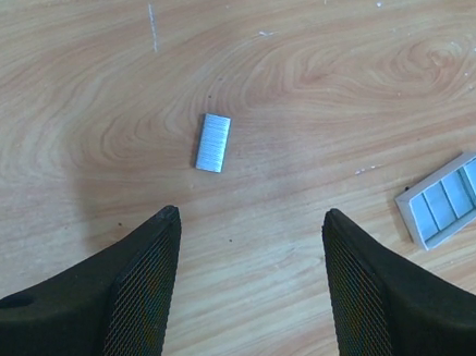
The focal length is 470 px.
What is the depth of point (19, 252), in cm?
20.0
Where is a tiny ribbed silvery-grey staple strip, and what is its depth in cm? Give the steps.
Pixel: (214, 140)
Edge pixels: (207, 170), (218, 116)
Span in pixels = sqrt((218 - 207)^2 + (170 - 116)^2) = 55 px
Real span: about 2.6 cm
Depth = focal length * real span / span in pixels = 470 * 2.6 / 55 = 22.2 cm
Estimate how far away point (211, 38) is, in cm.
22.7
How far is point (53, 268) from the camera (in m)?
0.20
